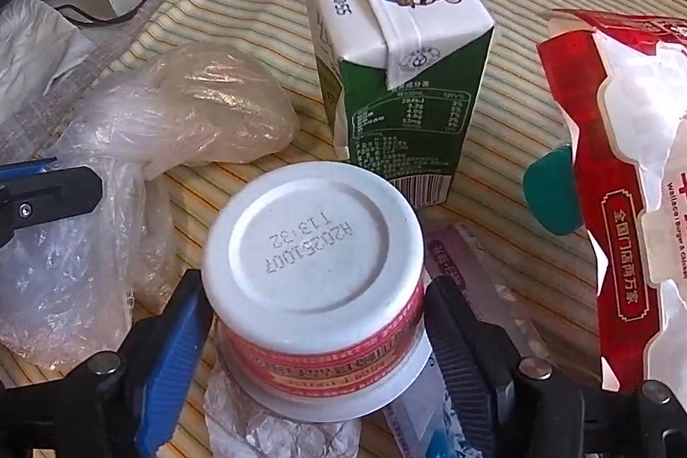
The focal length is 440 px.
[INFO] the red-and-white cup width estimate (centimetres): 5.1
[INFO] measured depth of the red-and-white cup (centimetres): 10.1
